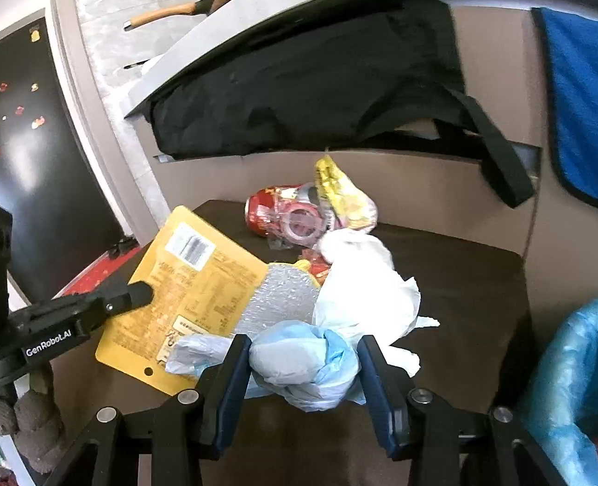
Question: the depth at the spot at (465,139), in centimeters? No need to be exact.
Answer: 22 centimeters

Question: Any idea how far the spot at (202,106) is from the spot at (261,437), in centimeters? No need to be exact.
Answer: 48 centimeters

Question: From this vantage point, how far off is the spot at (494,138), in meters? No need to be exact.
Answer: 0.18 meters

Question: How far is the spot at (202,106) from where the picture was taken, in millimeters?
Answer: 437 millimeters

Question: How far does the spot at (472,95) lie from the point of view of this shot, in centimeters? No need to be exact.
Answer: 20 centimeters

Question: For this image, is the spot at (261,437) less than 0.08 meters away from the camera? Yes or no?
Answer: No

